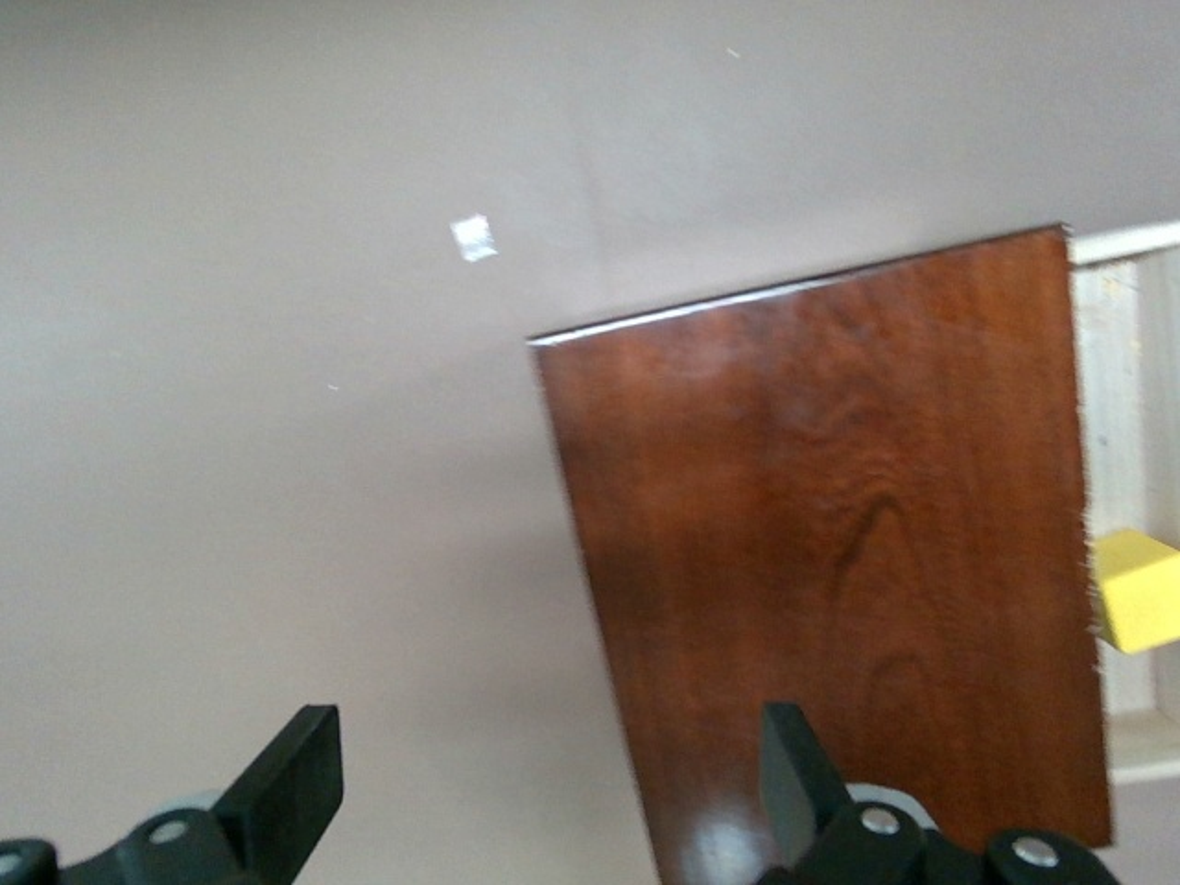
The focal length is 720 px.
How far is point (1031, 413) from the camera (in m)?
0.344
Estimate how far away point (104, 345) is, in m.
0.582
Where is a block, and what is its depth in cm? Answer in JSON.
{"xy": [1140, 590], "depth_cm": 40.6}
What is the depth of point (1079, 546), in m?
0.358
